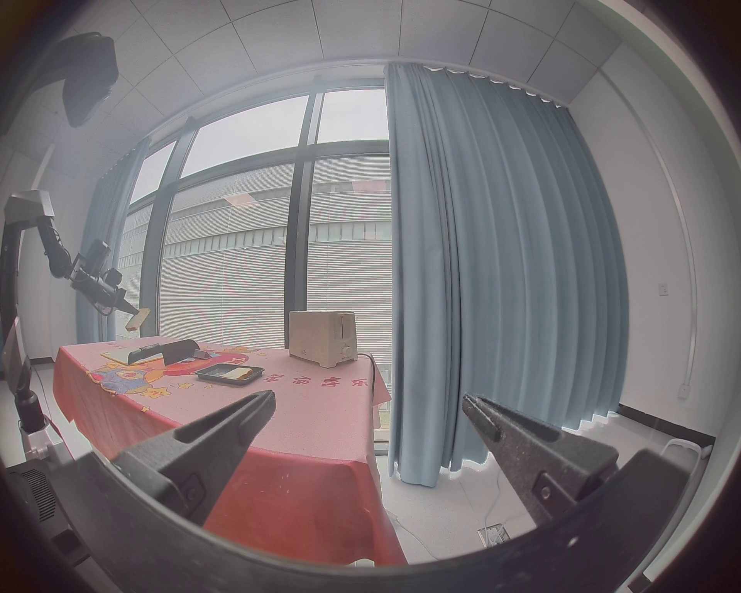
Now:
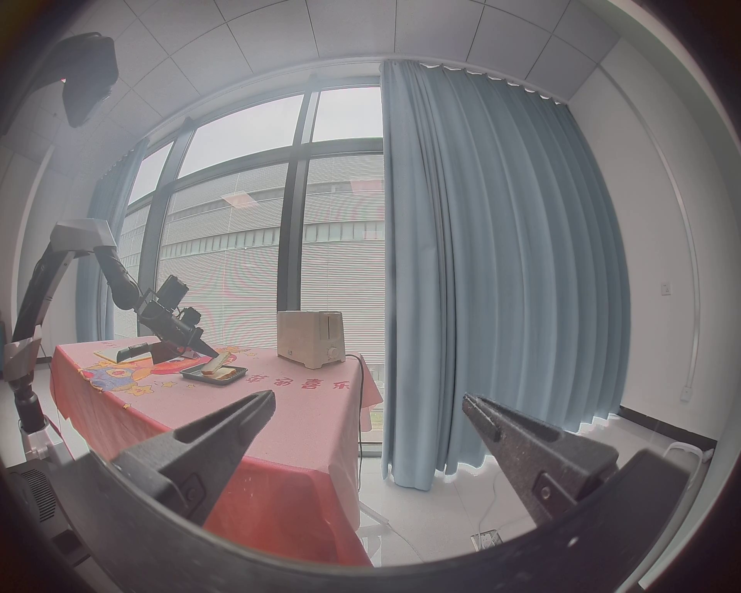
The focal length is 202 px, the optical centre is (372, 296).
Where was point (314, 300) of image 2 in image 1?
[320, 300]
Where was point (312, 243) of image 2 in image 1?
[316, 243]
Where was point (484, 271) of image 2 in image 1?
[487, 271]
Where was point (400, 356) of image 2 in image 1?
[407, 354]
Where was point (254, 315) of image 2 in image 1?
[258, 314]
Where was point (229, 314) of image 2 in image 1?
[233, 314]
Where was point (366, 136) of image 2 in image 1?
[370, 138]
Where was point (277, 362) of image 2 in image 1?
[290, 361]
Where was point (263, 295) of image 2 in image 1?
[267, 295]
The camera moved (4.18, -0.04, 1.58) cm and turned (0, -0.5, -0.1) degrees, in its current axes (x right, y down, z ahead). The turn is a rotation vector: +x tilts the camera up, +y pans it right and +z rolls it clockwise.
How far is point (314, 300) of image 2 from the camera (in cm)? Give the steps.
Same point in image 1: (320, 300)
Lens distortion: small
Corrected for the turn = (320, 300) rotated by (0, 0.5, 0.1) degrees = (322, 300)
Disparity in x = 322 − 314 = 8 px, too small to triangulate
Depth by eye ≈ 111.3 cm
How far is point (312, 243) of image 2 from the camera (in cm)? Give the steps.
Same point in image 1: (316, 243)
Lens distortion: small
Corrected for the turn = (316, 243) rotated by (0, 0.5, 0.1) degrees = (318, 243)
Disparity in x = 318 − 312 = 6 px, too small to triangulate
Depth by eye ≈ 112.7 cm
